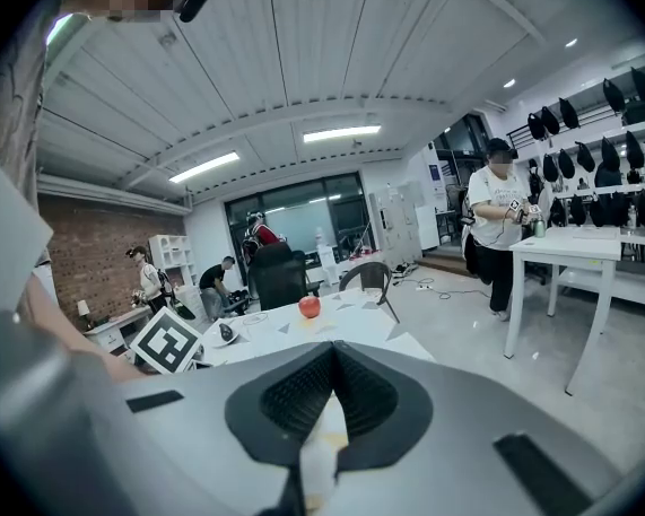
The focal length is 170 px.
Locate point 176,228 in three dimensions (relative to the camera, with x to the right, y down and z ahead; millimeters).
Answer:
(-3521, -701, 3437)

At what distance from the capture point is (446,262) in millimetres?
2733

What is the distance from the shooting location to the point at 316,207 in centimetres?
407.9

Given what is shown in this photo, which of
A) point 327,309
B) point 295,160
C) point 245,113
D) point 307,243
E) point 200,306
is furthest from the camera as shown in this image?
point 307,243

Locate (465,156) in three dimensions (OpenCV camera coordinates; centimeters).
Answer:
(453.0, -328.8, 391.9)

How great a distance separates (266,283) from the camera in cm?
145.8

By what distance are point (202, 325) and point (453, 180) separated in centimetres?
745.3

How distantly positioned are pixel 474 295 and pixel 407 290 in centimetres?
96.1

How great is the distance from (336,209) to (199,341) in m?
4.20

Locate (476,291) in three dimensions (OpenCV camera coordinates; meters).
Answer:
(1.911, 0.429, 1.649)

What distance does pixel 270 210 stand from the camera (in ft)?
13.22

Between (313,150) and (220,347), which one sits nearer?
(220,347)

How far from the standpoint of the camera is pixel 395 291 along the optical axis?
2470 mm

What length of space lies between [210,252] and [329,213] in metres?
3.05

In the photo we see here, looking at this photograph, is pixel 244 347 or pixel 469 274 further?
pixel 469 274

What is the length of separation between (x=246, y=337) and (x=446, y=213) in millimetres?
5051

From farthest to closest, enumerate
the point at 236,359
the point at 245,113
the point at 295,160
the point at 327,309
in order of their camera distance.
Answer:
the point at 295,160
the point at 245,113
the point at 327,309
the point at 236,359

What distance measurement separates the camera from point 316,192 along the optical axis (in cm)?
404.7

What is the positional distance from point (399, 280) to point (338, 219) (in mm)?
2125

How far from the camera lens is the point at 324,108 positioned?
1.88 metres

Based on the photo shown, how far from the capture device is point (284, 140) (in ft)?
8.69

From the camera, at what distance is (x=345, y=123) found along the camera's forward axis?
2459mm

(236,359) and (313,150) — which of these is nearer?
(236,359)
